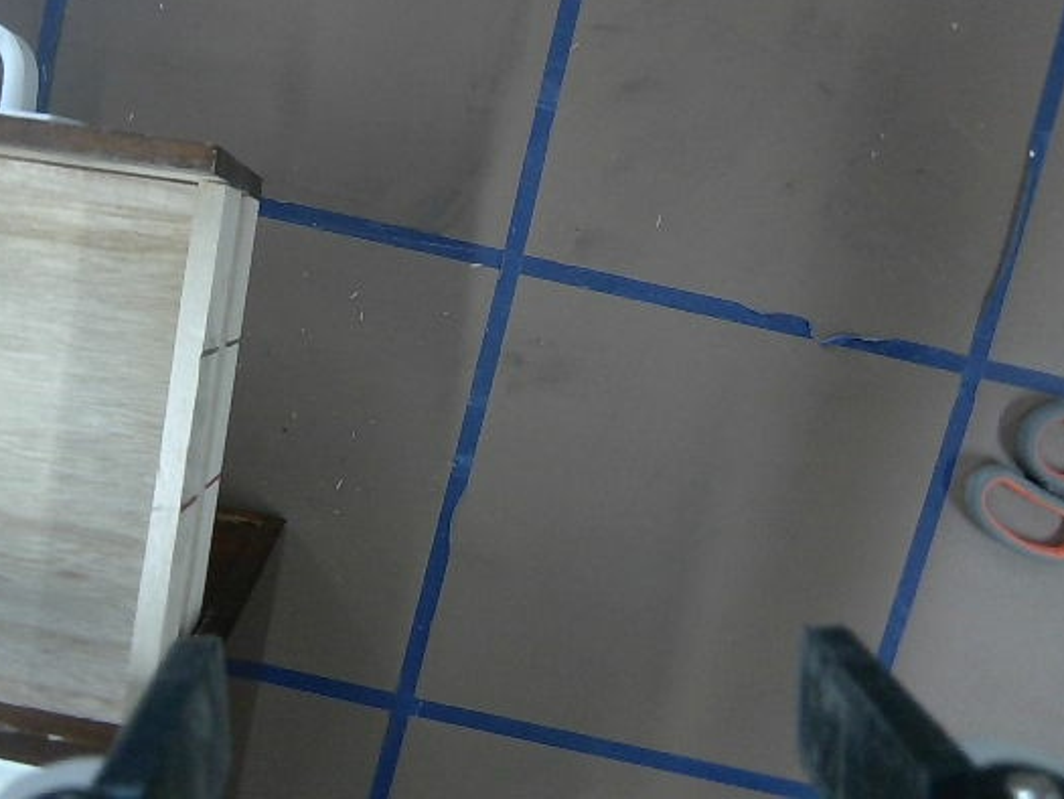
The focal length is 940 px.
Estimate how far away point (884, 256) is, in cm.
46.7
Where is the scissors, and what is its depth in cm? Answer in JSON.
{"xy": [1048, 489], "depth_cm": 47.3}
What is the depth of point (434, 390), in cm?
47.9
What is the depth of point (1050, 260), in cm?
46.6
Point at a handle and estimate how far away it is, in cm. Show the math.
Pixel: (990, 479)
Edges: (1007, 545), (1040, 487)
Size in pixels = √((1040 - 1007)² + (545 - 487)²) = 67 px
Actual size ≈ 3.4 cm
Distance = focal length · actual size / size in pixels = 940 · 3.4 / 67 = 47.7 cm
